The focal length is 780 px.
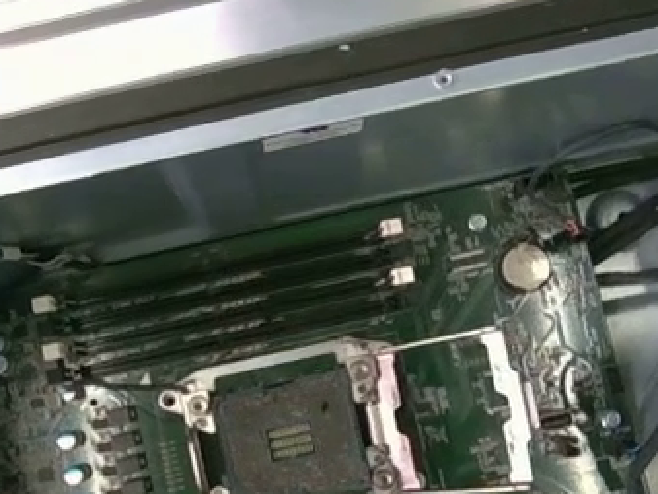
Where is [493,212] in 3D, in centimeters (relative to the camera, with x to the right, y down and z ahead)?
(7.1, -1.4, 34.3)

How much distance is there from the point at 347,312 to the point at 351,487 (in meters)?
0.073

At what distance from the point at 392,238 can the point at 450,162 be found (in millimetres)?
41

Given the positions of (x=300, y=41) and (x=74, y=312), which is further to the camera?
(x=300, y=41)

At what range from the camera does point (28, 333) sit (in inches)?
12.74

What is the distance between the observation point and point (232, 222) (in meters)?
0.316

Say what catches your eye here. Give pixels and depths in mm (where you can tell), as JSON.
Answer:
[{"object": "cpu cover", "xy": [514, 415]}, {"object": "motherboard", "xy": [32, 432], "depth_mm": 316}]

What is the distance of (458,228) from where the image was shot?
34.1 cm

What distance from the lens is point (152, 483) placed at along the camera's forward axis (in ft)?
1.031

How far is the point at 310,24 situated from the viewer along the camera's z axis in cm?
37.9

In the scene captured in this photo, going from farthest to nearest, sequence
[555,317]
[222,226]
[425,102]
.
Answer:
[555,317] → [222,226] → [425,102]

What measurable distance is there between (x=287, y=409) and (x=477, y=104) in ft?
0.500

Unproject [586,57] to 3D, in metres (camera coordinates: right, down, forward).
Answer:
(0.062, -0.046, 0.196)

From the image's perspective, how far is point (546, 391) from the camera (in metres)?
0.330

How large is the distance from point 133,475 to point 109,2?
0.225 metres

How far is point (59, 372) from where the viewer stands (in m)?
0.304

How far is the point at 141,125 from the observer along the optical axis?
18.9 cm

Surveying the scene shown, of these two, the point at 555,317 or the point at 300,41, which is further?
the point at 300,41
